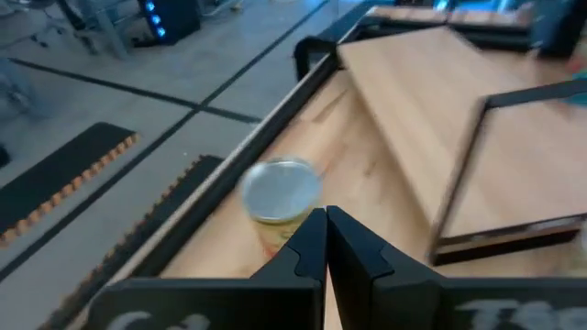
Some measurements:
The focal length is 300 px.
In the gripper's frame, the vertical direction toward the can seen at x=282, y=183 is down.
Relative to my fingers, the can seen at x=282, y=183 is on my left.
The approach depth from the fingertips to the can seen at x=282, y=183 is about 13.4 centimeters.
